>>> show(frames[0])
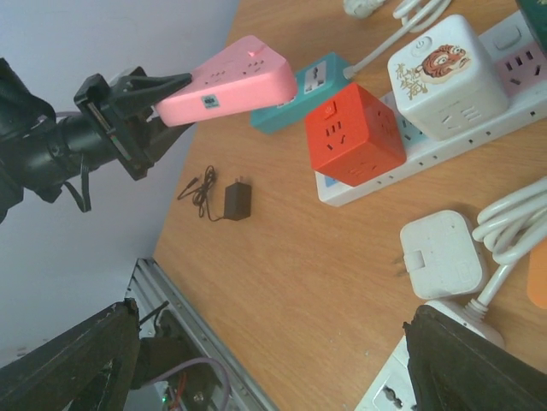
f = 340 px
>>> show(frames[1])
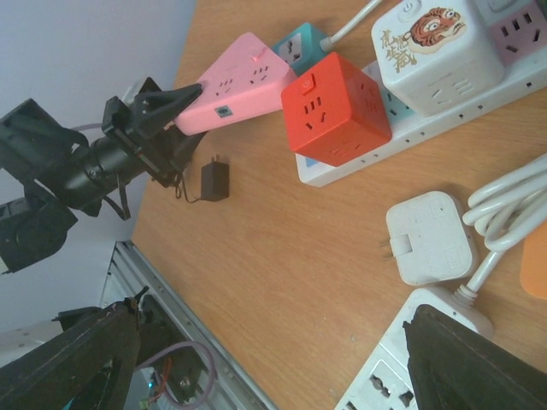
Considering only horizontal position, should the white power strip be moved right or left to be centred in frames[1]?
left
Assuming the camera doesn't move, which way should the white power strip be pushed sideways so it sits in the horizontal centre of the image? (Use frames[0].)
left
